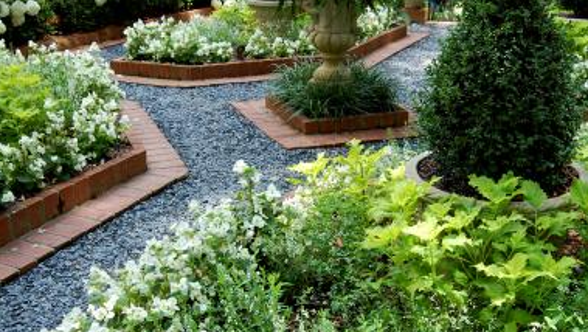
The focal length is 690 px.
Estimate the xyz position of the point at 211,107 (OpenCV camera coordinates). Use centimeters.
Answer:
(-69, -49, 575)

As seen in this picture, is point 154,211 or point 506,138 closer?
point 506,138

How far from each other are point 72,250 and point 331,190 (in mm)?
1339

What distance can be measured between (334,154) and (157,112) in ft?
5.73

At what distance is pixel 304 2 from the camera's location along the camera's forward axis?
205 inches

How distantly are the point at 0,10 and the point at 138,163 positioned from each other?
389 cm

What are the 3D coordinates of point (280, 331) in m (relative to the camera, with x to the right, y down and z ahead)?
(-0.04, 0.52, 2.17)

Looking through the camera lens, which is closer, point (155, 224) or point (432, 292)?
point (432, 292)

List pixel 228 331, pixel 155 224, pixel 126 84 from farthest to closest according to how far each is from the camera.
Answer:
pixel 126 84 > pixel 155 224 > pixel 228 331

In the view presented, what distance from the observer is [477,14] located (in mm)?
2861

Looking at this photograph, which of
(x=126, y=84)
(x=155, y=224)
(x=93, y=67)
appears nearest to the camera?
(x=155, y=224)

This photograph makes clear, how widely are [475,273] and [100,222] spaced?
2.06 metres

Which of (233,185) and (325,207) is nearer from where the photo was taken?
(325,207)

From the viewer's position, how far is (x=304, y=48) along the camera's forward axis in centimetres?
705

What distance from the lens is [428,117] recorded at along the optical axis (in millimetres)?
2978

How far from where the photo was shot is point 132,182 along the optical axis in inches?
165

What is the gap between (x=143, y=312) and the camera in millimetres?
2115

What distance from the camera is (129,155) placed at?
14.0ft

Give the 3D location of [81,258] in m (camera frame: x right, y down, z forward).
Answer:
(-1.04, 0.45, 3.35)

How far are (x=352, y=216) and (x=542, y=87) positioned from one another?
922 millimetres

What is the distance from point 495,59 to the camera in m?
2.74

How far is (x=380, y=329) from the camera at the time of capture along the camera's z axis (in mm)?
2260

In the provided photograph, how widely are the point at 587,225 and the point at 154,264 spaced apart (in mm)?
1657
